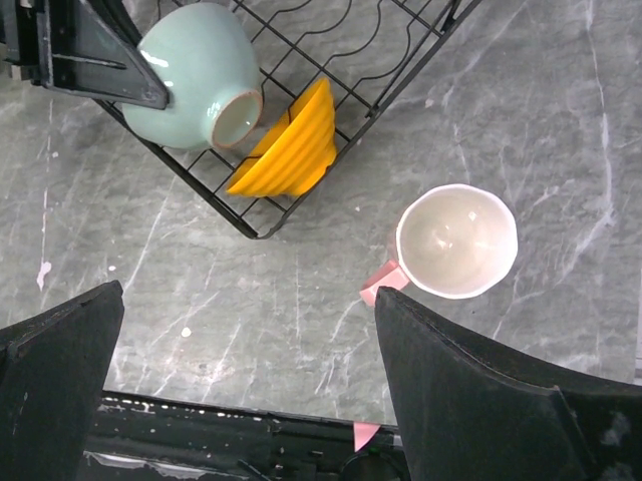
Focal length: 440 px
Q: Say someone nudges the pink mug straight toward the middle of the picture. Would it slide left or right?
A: Left.
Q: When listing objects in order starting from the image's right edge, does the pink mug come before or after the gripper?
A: Before.
